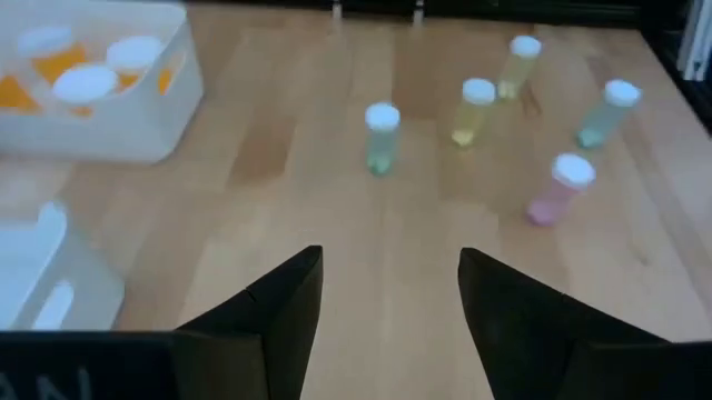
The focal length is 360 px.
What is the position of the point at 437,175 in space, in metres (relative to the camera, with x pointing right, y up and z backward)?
(0.071, 0.026, -0.328)

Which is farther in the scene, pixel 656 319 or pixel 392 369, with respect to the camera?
pixel 656 319

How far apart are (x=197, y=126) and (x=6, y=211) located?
16.7 centimetres

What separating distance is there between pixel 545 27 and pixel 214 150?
0.450 m

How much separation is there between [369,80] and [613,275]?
11.69 inches

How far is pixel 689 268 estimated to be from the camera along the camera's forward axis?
279 mm

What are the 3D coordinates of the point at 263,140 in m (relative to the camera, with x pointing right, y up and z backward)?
(-0.093, 0.061, -0.348)

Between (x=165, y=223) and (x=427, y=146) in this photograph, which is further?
(x=427, y=146)

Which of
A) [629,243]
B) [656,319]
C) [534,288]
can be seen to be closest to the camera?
[534,288]

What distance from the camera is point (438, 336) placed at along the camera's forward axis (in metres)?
0.246

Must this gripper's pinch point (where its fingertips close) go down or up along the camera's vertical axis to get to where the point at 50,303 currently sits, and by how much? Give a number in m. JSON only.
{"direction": "down", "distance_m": 0.034}

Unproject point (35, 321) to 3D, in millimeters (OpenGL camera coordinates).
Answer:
(-162, -59, -178)

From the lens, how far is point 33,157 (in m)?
0.328

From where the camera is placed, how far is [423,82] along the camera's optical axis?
404 mm

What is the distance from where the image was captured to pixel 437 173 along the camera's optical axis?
32.8cm

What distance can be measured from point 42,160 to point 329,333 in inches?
12.17

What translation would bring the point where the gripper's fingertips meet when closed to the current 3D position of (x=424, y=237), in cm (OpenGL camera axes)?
(4.2, -0.8, -18.1)

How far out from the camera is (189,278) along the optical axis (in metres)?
0.266

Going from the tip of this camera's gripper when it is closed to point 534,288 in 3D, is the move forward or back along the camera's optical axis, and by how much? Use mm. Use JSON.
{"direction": "back", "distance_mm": 34}

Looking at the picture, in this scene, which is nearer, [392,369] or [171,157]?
[392,369]

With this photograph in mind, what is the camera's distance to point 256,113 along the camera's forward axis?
1.212 feet

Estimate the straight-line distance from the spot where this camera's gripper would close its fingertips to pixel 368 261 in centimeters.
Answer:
17.0

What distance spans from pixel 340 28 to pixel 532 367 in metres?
0.477

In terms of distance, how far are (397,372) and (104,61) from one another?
16.18 inches

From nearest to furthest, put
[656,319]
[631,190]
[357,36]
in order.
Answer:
[656,319], [631,190], [357,36]

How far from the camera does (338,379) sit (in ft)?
0.754

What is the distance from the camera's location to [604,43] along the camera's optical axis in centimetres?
45.7
